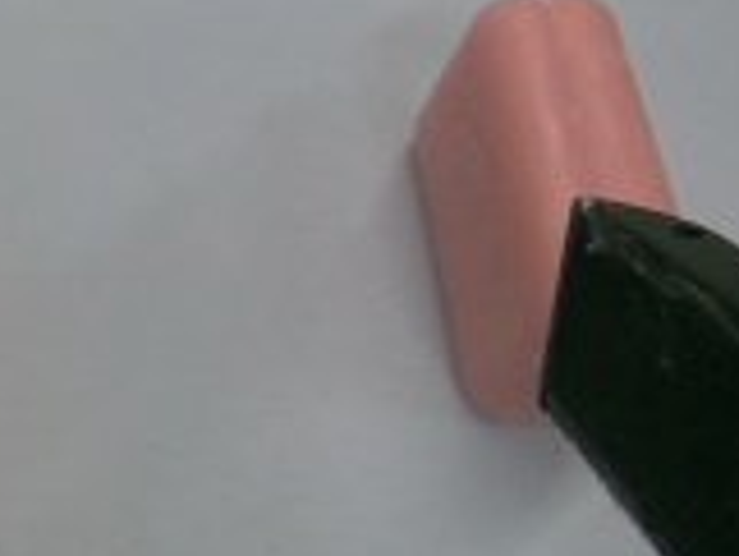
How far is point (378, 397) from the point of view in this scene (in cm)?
22.5

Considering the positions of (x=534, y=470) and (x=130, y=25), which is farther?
(x=130, y=25)

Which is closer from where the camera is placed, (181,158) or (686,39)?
(181,158)

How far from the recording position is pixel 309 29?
0.865 feet

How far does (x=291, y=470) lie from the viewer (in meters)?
0.21

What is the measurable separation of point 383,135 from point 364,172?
0.039 ft

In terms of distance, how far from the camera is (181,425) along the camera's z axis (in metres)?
0.21

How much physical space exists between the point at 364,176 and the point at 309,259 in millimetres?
27

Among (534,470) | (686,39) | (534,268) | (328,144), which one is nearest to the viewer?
(534,268)

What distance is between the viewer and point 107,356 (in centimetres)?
21.3

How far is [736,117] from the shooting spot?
28.3 cm

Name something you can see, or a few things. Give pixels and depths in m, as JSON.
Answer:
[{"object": "pink block", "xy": [543, 190], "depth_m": 0.195}]

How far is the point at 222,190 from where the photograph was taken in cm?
23.8

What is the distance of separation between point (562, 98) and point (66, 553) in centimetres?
13.2

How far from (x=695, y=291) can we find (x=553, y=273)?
3.84 inches

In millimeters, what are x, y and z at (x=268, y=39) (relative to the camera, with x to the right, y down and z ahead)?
(-27, -62, 260)

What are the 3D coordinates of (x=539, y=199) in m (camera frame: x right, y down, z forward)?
(0.030, -0.014, 0.196)

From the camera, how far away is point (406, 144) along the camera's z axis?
0.26 meters
